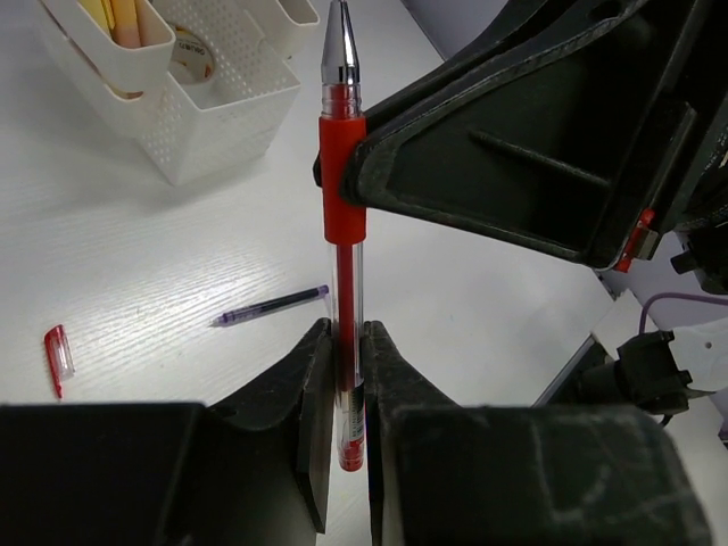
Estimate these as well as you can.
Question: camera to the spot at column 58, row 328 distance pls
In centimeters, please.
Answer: 30.6 centimeters

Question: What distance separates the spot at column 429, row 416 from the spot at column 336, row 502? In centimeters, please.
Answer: 36.1 centimeters

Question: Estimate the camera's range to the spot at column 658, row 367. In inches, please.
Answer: 18.9 inches

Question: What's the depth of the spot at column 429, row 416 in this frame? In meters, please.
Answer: 0.034 meters

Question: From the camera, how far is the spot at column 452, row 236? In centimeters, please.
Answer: 59.3 centimeters

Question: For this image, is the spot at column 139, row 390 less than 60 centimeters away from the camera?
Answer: yes

